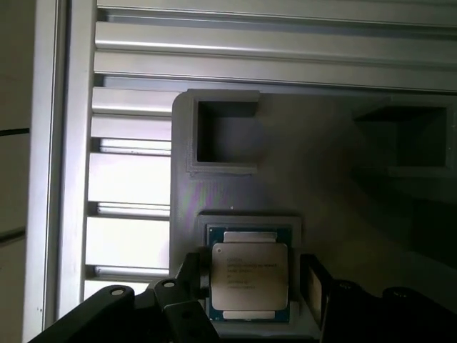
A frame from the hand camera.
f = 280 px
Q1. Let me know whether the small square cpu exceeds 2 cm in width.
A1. yes

